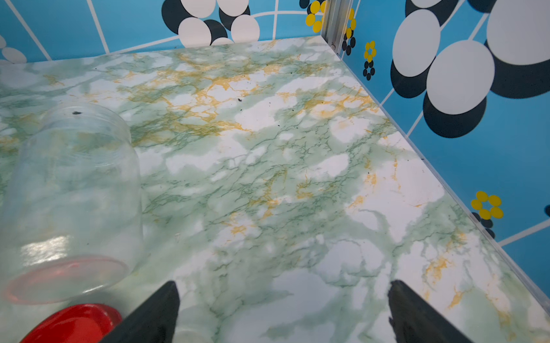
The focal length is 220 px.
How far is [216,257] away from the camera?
0.609 ft

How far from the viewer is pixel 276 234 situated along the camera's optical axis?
0.200m

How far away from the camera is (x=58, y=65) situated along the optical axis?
32.3cm

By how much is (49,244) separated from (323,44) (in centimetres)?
46.1

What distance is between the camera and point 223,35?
41.8cm

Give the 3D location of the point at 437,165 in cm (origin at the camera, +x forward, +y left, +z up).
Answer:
(30.5, -23.1, 0.8)

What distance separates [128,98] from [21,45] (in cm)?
22.6

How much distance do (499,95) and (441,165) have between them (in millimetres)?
100

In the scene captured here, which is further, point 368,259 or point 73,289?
point 368,259

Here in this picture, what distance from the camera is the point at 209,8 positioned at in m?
0.382

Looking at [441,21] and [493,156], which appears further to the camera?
[441,21]

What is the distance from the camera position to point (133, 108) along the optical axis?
282 mm

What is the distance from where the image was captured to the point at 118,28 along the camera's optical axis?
1.201 feet

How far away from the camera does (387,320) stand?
0.546 ft

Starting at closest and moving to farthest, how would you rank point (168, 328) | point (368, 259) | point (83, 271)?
point (168, 328), point (83, 271), point (368, 259)

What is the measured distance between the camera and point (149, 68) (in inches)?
13.20

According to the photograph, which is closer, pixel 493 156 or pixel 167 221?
pixel 167 221

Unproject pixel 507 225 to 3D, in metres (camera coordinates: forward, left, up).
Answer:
(0.236, -0.258, -0.057)

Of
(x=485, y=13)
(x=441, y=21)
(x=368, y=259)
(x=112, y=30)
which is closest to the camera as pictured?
(x=368, y=259)

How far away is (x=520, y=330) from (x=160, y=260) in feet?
0.957

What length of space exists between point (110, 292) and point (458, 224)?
31.6cm

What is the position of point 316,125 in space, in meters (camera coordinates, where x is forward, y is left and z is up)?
(0.287, -0.056, 0.057)

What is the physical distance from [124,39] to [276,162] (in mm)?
358
